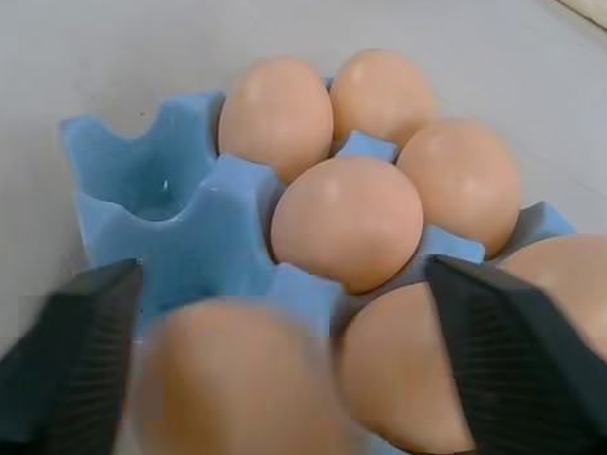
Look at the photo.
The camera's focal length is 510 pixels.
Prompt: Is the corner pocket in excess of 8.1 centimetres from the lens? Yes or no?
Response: yes

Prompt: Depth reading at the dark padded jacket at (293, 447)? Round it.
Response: not found

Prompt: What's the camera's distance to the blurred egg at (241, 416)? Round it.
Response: approximately 9 centimetres

